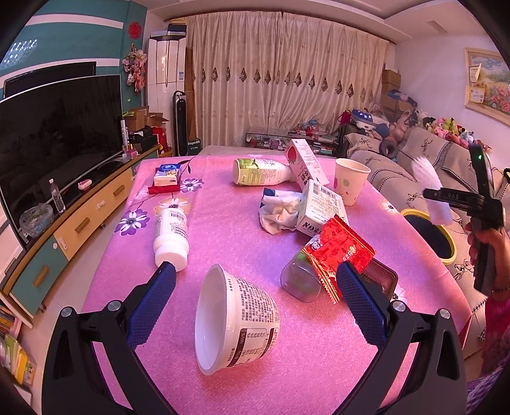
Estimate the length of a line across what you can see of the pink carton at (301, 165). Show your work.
Real size ≈ 6.2 cm
Edges: (291, 171), (316, 158)
Size in pixels = sqrt((316 - 291)^2 + (171 - 158)^2) = 28 px
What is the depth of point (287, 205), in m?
0.302
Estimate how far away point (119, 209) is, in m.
1.490
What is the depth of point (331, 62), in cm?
207.7
